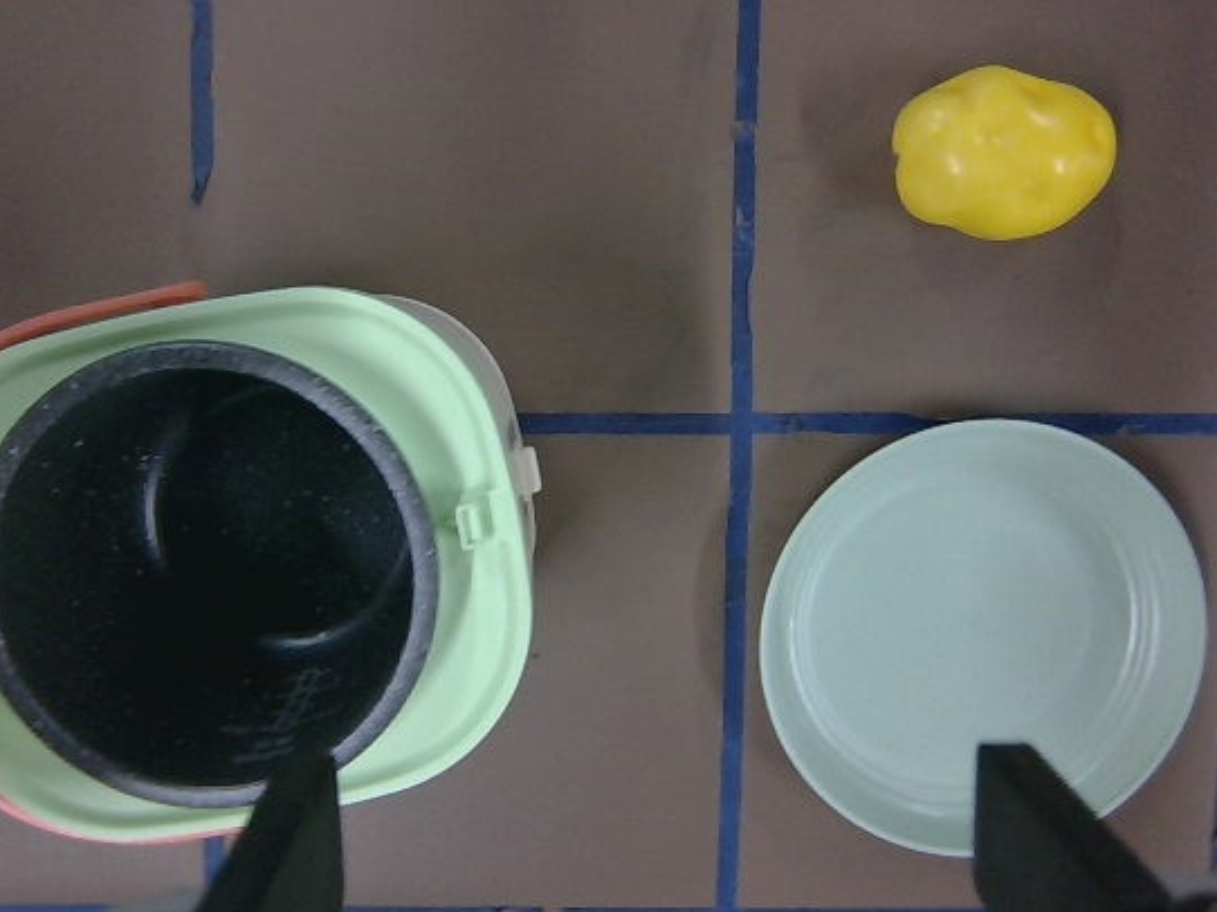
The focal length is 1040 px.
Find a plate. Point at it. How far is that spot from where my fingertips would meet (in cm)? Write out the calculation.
Where the fingertips would meet: pixel (651, 776), depth ≈ 16.0 cm
Plate: pixel (995, 582), depth ≈ 47.9 cm
Ahead = object depth − fingertip depth = 47.9 − 16.0 = 31.9 cm
Right of the fingertips ≈ 18.0 cm
Down from the fingertips ≈ 3.1 cm
Total distance = √(ahead² + right² + down²) = √(31.9² + 18.0² + 3.1²) = 36.8 cm
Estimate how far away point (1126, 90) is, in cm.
46.5
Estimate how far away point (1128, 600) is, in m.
0.476
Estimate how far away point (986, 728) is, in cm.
48.4
